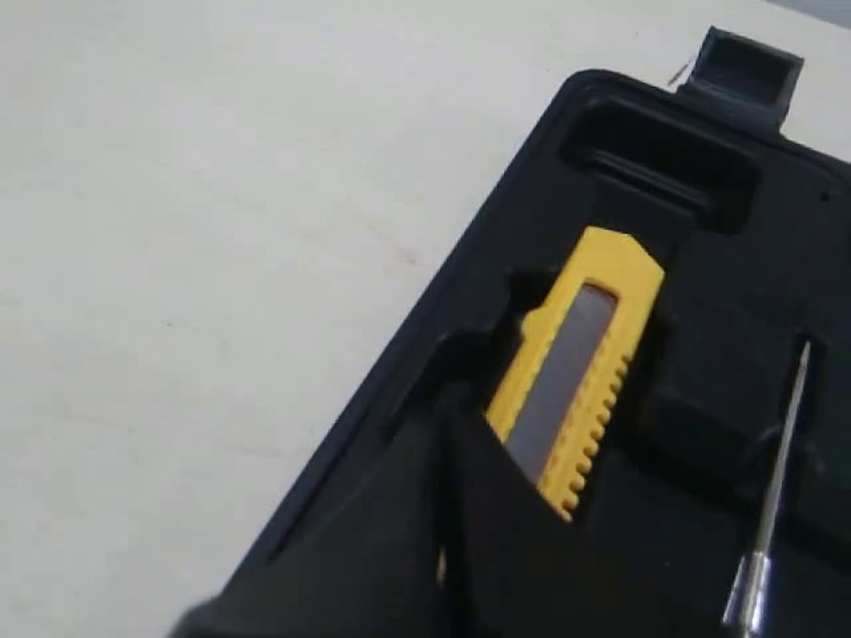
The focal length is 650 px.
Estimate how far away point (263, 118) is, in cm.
20.6
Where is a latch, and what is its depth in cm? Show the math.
Position in the image: (751, 65)
Endpoints: (696, 61), (790, 98)
Apparent size = sqrt((790 - 696)^2 + (98 - 61)^2) = 101 px
True size: about 3.0 cm
Depth = focal length * true size / apparent size = 650 * 3.0 / 101 = 19.3 cm
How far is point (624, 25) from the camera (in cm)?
25.4
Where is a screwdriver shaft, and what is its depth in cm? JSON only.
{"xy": [771, 492], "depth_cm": 13.3}
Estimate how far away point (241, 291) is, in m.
0.17
